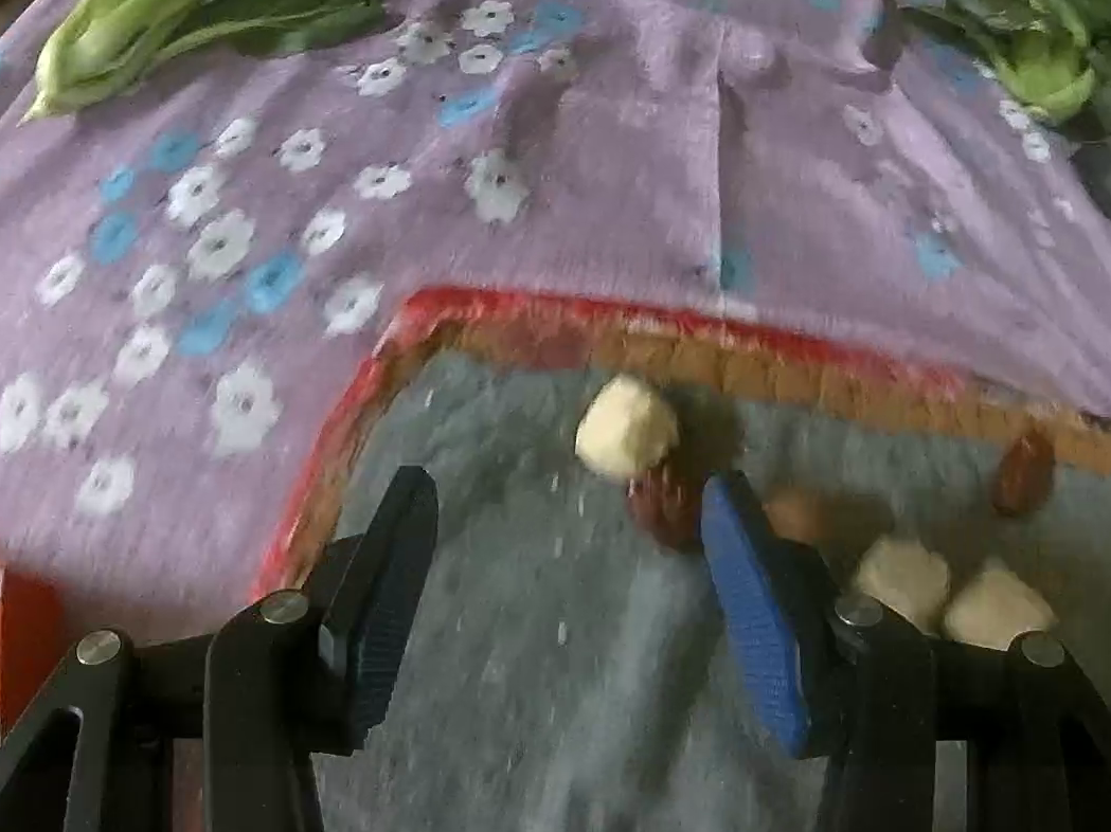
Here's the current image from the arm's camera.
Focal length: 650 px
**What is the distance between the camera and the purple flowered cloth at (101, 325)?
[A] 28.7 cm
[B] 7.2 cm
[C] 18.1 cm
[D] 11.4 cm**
C

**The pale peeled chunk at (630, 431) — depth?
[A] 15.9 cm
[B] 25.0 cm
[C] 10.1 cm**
A

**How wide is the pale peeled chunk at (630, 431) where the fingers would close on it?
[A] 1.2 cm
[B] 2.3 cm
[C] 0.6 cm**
B

